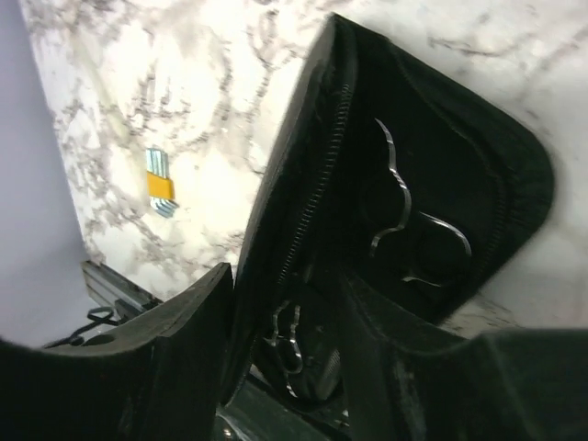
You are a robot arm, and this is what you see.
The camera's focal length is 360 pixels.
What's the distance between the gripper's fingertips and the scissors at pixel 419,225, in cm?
5.8 cm

